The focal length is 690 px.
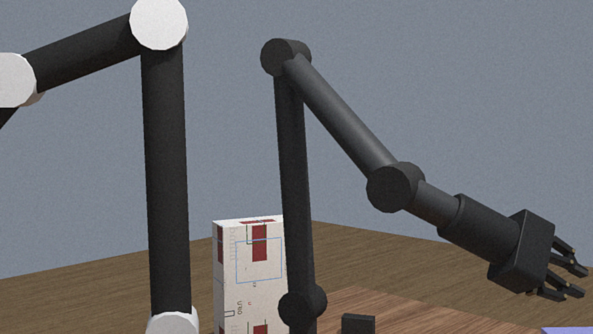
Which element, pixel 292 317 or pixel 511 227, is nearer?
pixel 511 227

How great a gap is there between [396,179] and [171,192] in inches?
15.13

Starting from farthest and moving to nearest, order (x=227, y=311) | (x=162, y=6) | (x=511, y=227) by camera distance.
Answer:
(x=227, y=311), (x=162, y=6), (x=511, y=227)

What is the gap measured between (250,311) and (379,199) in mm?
596

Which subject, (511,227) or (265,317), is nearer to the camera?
(511,227)

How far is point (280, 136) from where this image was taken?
970mm

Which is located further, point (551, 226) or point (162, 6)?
point (162, 6)

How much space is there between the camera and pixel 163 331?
1.012 m

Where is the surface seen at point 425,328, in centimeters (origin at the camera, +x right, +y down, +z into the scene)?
(25.3, 31.6, 135.2)

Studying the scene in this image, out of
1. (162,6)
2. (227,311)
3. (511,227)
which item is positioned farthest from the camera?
(227,311)

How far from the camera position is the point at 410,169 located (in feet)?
2.536

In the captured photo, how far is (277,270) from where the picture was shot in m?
1.301

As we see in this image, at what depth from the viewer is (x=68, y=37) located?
1007 mm

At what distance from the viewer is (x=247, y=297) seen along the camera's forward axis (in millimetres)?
1280

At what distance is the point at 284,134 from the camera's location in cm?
96.5

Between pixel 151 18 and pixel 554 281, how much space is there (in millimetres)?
628

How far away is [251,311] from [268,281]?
0.204ft

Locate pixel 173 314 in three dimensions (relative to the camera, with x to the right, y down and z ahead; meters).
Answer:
(-0.181, 0.217, 1.013)

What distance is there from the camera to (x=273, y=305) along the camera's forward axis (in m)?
1.304

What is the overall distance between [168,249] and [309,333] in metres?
0.239

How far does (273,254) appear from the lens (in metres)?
1.293

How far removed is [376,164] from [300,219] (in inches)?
8.48

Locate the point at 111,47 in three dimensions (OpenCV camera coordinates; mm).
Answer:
(-265, -171, 987)
